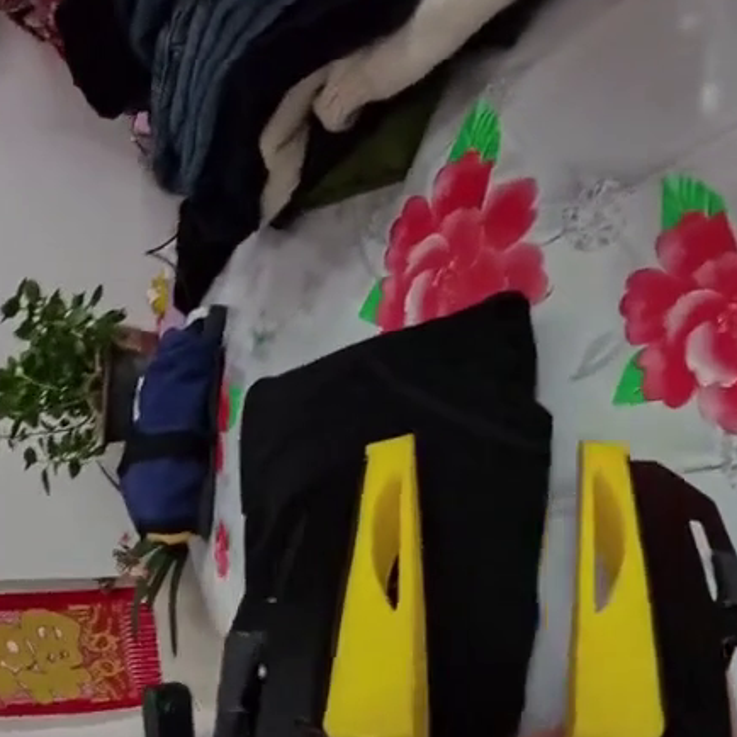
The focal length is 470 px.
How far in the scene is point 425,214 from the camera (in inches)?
12.88

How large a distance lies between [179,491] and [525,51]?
717mm

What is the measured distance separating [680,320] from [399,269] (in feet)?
0.712

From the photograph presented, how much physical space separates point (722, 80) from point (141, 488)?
854 mm

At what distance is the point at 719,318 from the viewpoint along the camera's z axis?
0.143 meters

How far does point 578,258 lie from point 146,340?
3.542ft

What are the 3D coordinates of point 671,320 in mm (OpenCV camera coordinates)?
(115, -23, 161)

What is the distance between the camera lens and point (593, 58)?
0.215 metres

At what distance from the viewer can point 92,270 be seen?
4.457ft

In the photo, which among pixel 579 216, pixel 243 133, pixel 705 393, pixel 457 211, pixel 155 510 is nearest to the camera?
pixel 705 393

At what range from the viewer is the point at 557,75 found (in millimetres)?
237

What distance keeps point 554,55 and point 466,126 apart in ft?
0.256

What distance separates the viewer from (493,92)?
0.284 meters

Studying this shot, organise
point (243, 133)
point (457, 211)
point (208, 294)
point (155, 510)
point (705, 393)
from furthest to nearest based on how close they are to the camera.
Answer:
point (208, 294)
point (155, 510)
point (243, 133)
point (457, 211)
point (705, 393)

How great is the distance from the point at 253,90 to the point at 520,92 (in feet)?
0.690

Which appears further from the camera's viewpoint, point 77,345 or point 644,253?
point 77,345

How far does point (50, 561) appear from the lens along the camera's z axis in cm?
153.4

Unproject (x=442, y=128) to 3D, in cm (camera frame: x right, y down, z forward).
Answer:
(4.6, -17.6, 32.8)

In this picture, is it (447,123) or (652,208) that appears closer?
(652,208)

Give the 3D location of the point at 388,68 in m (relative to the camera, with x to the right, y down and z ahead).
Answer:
(0.005, -0.208, 0.303)

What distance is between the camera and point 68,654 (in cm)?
173.4

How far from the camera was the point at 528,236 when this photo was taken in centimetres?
23.7
